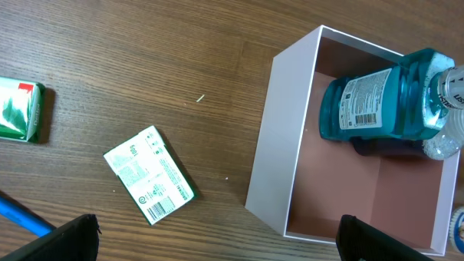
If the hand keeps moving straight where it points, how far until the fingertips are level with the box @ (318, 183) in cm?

19.5 cm or so.

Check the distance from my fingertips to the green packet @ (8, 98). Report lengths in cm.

Close to 23.3 cm.

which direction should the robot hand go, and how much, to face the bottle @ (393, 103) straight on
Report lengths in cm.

Shift 15.7 cm to the right and 0.3 cm up.

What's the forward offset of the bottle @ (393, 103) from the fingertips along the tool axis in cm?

Still 14.3 cm.

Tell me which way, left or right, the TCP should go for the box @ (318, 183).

Right, judging by the image.

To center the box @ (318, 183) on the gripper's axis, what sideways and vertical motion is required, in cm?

The sideways and vertical offset from the gripper's axis to the box @ (318, 183) is 13.0 cm to the right and 12.2 cm down.

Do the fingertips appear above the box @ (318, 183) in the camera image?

No.

